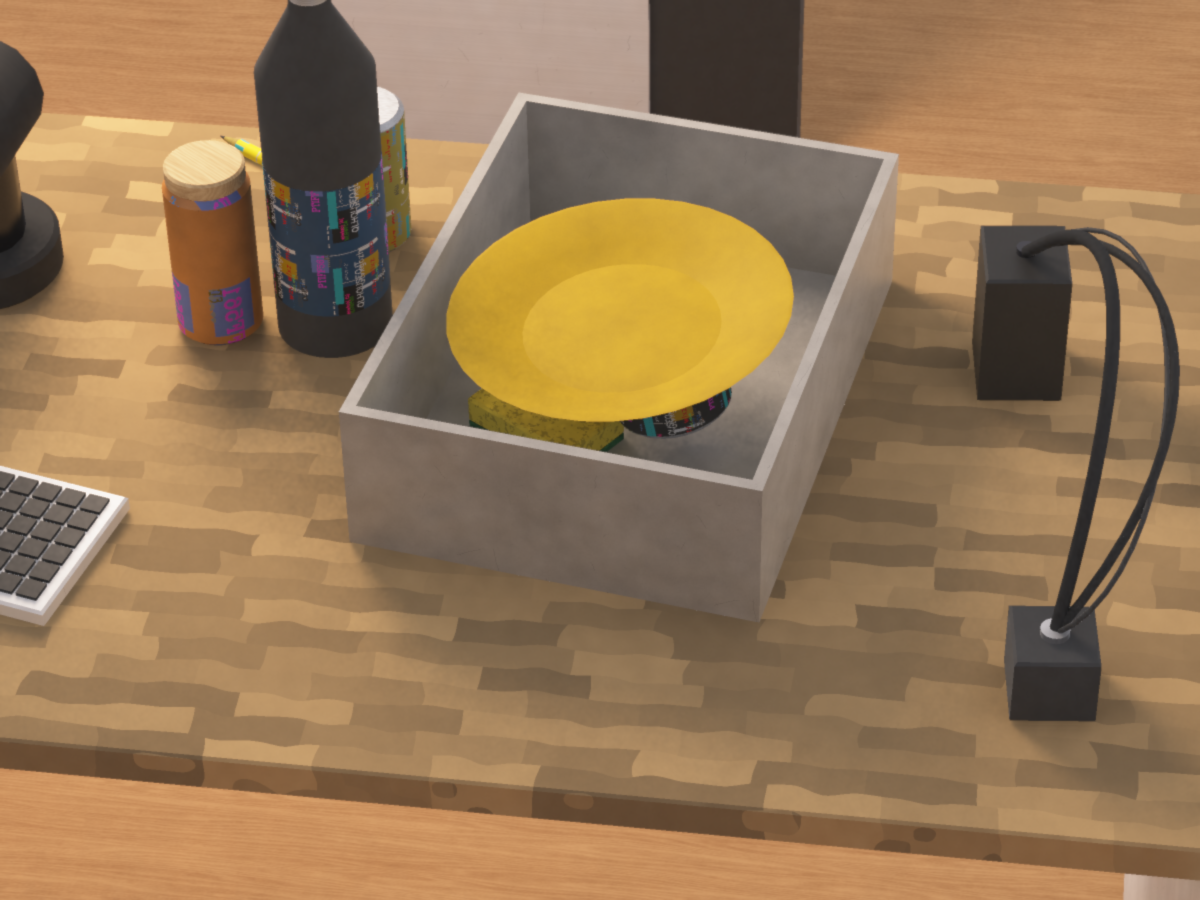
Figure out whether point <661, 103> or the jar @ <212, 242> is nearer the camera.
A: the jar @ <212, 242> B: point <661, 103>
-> A
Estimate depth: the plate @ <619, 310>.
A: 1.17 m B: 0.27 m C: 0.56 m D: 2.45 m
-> D
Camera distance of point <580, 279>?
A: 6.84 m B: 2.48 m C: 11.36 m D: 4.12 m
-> B
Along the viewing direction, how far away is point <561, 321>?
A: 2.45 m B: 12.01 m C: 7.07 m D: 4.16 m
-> A
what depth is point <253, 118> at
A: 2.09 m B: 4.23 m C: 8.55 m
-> B
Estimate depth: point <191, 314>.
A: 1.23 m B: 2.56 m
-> B
